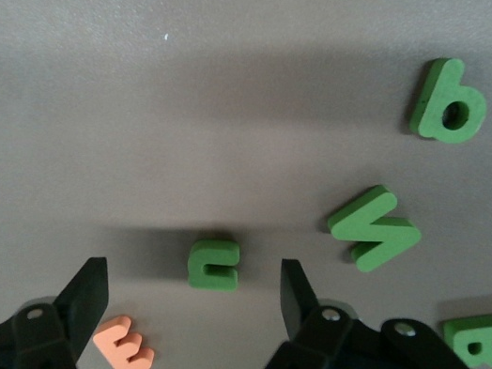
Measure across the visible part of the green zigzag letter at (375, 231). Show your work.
Actual span ~ 3.2 cm
Endpoints: (353, 201), (393, 257)
Span in pixels = sqrt((393 - 353)**2 + (257 - 201)**2) = 69 px
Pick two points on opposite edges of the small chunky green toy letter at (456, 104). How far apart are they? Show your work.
Actual span ~ 2.6 cm
Endpoints: (422, 90), (484, 115)
Span in pixels = sqrt((484 - 422)**2 + (115 - 90)**2) = 67 px
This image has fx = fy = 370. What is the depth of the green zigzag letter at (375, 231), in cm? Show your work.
Distance = focal length * actual span / span in pixels = 370 * 3.2 / 69 = 17.2 cm
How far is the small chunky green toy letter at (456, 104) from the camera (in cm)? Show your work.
Distance = focal length * actual span / span in pixels = 370 * 2.6 / 67 = 14.4 cm
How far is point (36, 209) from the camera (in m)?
0.179
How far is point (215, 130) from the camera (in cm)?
16.3
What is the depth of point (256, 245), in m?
0.177
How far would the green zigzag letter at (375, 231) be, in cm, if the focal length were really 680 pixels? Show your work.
Distance = focal length * actual span / span in pixels = 680 * 3.2 / 69 = 31.5 cm
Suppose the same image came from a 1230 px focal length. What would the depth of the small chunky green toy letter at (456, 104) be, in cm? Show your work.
Distance = focal length * actual span / span in pixels = 1230 * 2.6 / 67 = 47.7 cm
